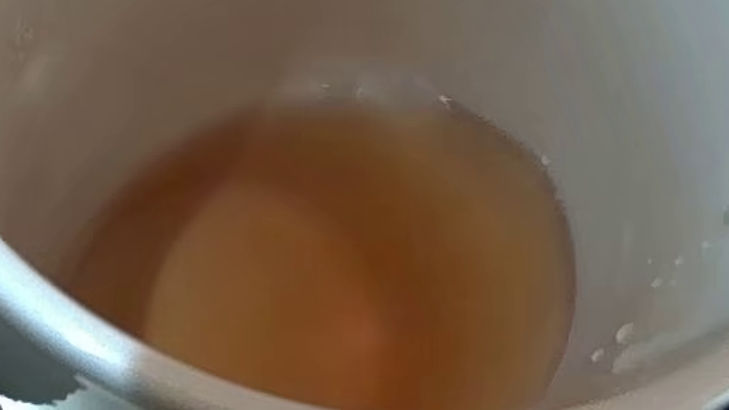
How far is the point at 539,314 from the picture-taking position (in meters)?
0.142

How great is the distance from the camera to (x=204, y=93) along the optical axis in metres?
0.156

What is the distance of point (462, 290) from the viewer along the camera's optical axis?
0.506 feet

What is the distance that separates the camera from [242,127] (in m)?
0.163

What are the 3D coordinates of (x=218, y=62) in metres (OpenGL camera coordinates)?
(-0.025, 0.024, -0.152)

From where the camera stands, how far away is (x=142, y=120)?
0.153m

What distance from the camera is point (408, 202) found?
160 millimetres

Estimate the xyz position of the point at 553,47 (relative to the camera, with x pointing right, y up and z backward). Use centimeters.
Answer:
(2.5, 2.2, -13.7)

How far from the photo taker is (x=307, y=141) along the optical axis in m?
0.164

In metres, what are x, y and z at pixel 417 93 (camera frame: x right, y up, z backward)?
(0.008, 0.018, -0.155)

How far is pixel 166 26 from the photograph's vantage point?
14.2cm

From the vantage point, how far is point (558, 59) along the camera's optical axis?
137 millimetres

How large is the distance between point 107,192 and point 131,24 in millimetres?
34

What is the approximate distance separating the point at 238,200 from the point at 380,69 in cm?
3.4

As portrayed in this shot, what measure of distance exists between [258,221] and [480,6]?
0.172ft

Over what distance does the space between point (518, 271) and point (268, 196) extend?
4.6cm
